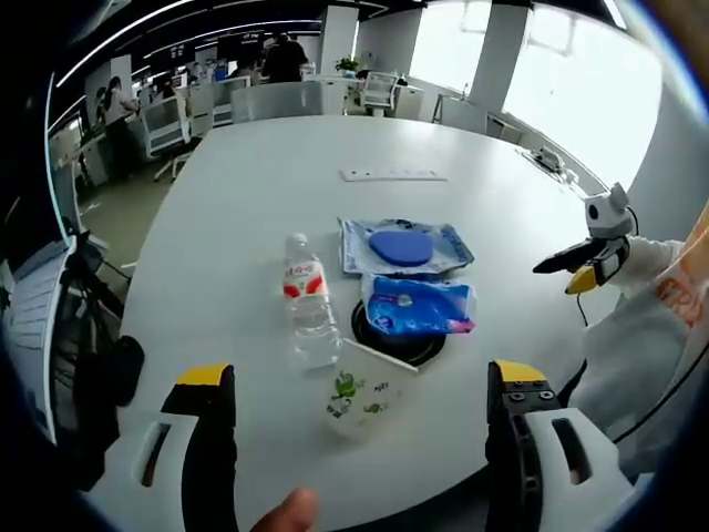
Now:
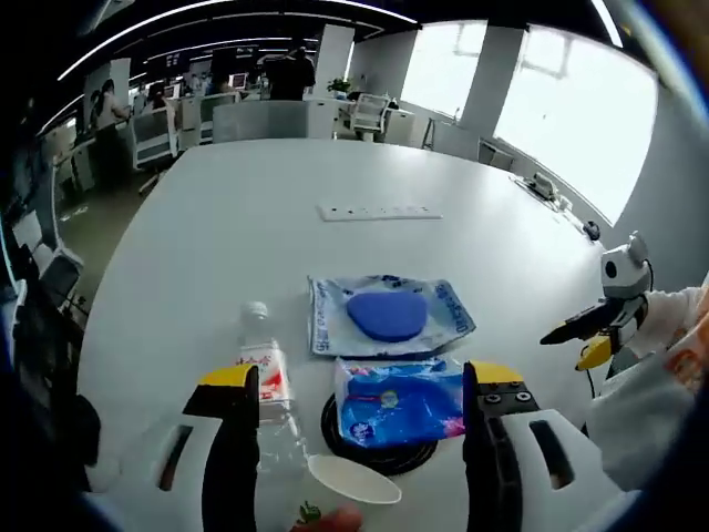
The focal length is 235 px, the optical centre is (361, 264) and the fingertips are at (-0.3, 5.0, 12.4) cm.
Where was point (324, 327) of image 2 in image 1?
[351, 254]
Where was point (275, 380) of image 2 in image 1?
[316, 282]
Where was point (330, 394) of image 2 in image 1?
[358, 301]
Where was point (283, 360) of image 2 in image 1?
[322, 269]
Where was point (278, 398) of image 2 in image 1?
[319, 294]
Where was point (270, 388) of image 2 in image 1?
[314, 285]
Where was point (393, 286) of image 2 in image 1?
[406, 227]
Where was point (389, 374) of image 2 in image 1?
[404, 282]
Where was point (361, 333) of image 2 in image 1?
[381, 259]
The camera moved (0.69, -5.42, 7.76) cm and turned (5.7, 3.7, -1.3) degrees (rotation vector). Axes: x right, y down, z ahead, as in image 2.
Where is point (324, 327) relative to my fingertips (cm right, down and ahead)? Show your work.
In image 1: (351, 254)
Lens distortion: small
With the camera's turn undone = (351, 254) rotated by (-5.7, -3.7, 1.3) degrees = (336, 277)
Disparity in y = 277 - 327 = -50 px
Pixels from centre = 277 - 264 = 13 px
Depth = (focal length * move down - pixels from centre * move ahead) / disparity = (235 * (-5.42) - 13 * 7.76) / (-50) = (-1273.7 - 100.88) / (-50) = -1374.58 / (-50) = 27.5 cm
Right of the camera ≈ -4.4 cm
Down from the camera ≈ 7.6 cm
Offset = (right, down, depth) - fingertips = (-4.4, 7.6, 27.5) - (-0.3, 5.0, 12.4) = (-4.1, 2.6, 15.1) cm
Between the fingers? no
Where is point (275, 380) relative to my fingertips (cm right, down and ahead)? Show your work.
In image 1: (316, 282)
Lens distortion: too large to triangulate
Depth by eye ≈ 16.6 cm
Right of the camera ≈ -7.1 cm
Down from the camera ≈ 9.6 cm
Offset = (right, down, depth) - fingertips = (-7.1, 9.6, 16.6) - (-0.3, 5.0, 12.4) = (-6.8, 4.6, 4.2) cm
Between the fingers? no
